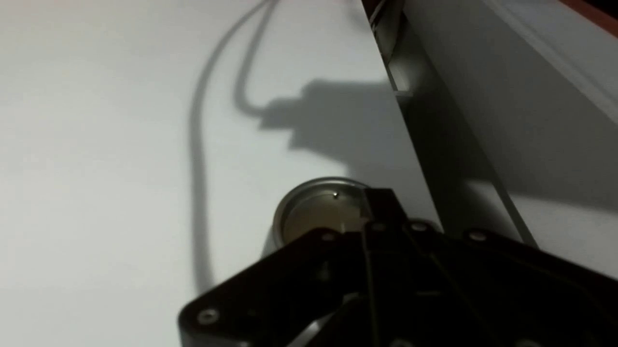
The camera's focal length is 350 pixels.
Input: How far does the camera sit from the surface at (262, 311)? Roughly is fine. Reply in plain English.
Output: The camera is separated from the surface at (262, 311) by 9 cm.
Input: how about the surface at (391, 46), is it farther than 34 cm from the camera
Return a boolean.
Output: true
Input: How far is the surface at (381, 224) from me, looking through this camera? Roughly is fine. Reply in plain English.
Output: The surface at (381, 224) appears at a camera distance of 13 cm.
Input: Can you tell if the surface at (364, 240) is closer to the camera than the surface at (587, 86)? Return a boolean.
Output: true
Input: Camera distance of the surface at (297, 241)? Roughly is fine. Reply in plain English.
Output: The distance from the camera to the surface at (297, 241) is 12 cm.
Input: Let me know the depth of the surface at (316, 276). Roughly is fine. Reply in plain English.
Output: From where the picture was taken, the surface at (316, 276) is about 11 cm away.
